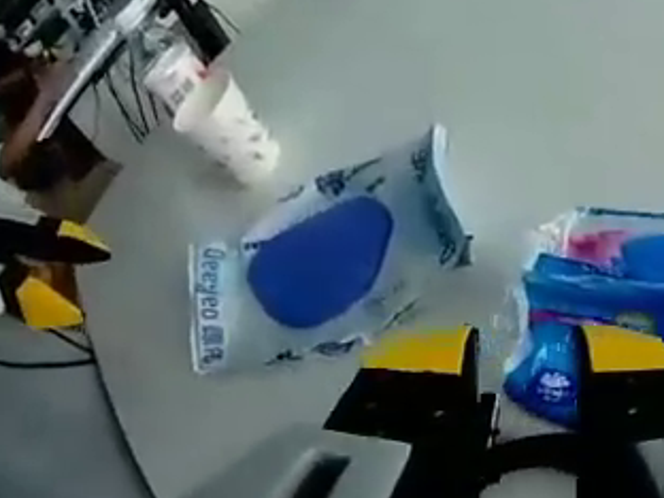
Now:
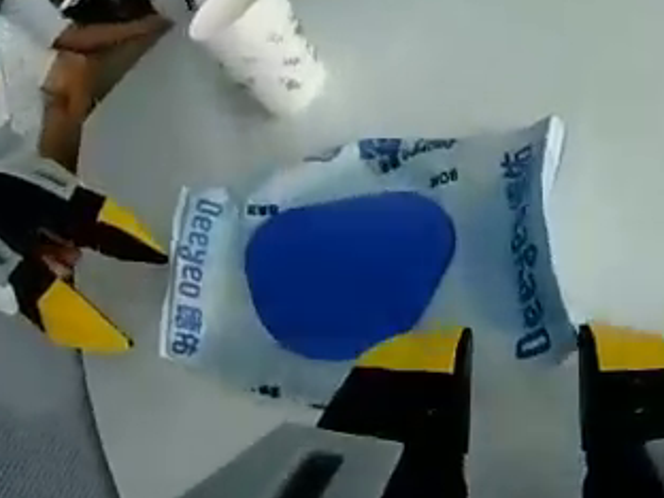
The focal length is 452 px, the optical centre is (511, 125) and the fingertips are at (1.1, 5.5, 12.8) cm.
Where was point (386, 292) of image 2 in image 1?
[351, 265]
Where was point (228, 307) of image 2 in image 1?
[243, 319]
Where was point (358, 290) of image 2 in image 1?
[333, 270]
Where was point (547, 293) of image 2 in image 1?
[453, 227]
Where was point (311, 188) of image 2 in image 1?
[287, 218]
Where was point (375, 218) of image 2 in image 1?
[334, 223]
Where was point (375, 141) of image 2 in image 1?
[325, 176]
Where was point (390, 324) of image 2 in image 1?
[356, 288]
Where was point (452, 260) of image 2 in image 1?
[391, 232]
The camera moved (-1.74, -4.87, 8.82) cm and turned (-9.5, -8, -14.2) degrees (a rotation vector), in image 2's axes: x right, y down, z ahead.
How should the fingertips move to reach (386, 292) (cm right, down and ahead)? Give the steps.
Match in image 1: (351, 265)
Lens distortion: large, but it mostly cancels out here
With the camera's turn undone = (351, 265) rotated by (9.5, 8, 14.2) degrees = (404, 150)
Parallax in y = 150 - 292 = -142 px
Pixels from centre = 150 - 125 = 25 px
Depth = (focal length * move down - pixels from centre * move ahead) / parallax = (452 * (-4.87) - 25 * 8.82) / (-142) = (-2201.24 - 220.5) / (-142) = -2421.74 / (-142) = 17.1 cm
Right of the camera ~ -5.1 cm
Down from the camera ~ 6.8 cm
Offset = (right, down, depth) - fingertips = (-5.1, 6.8, 17.1) - (1.1, 5.5, 12.8) = (-6.2, 1.3, 4.3) cm
Between the fingers? no
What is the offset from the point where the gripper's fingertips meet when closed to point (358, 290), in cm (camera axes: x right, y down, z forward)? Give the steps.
Match in image 1: (333, 270)
Lens distortion: large, but it mostly cancels out here
With the camera's turn undone = (333, 270) rotated by (9.5, 8, 14.2) degrees = (388, 150)
Parallax in y = 150 - 290 = -140 px
Pixels from centre = 150 - 125 = 25 px
Depth = (focal length * move down - pixels from centre * move ahead) / parallax = (452 * (-4.87) - 25 * 8.82) / (-140) = (-2201.24 - 220.5) / (-140) = -2421.74 / (-140) = 17.3 cm
Right of the camera ~ -6.4 cm
Down from the camera ~ 6.9 cm
Offset = (right, down, depth) - fingertips = (-6.4, 6.9, 17.3) - (1.1, 5.5, 12.8) = (-7.5, 1.4, 4.5) cm
Between the fingers? no
